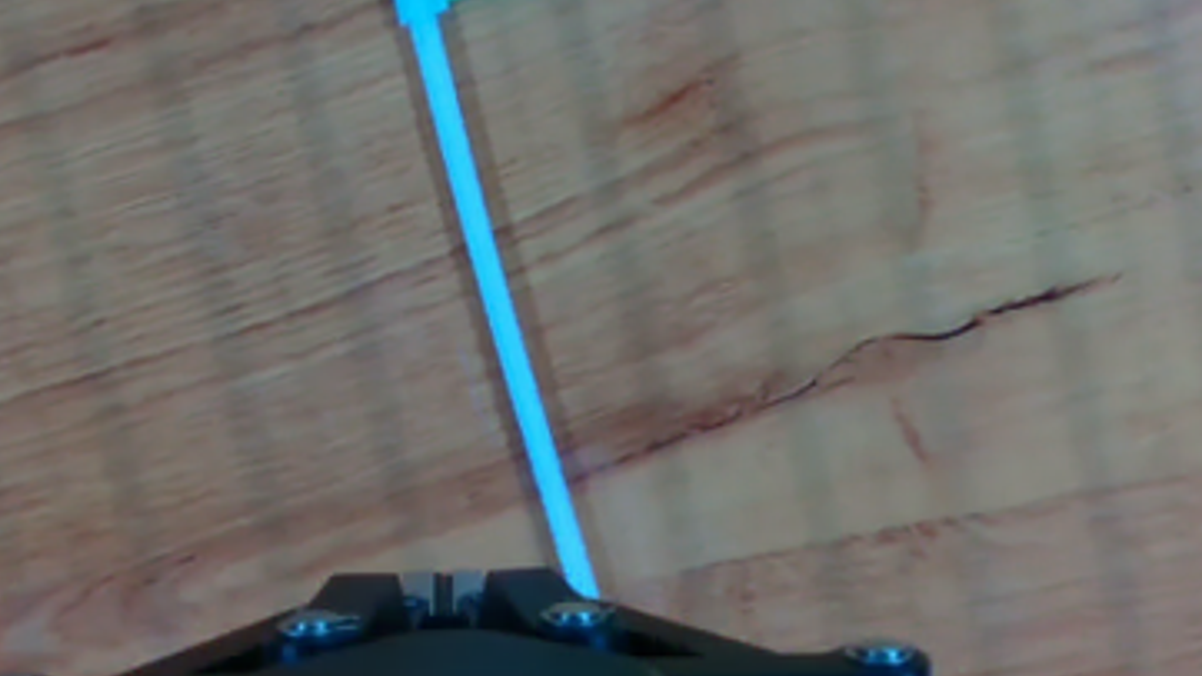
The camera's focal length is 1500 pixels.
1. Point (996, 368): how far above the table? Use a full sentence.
Relative to the table, the height of point (996, 368) is 0.0cm.
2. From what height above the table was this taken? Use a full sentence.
The camera is 43.8cm above the table.
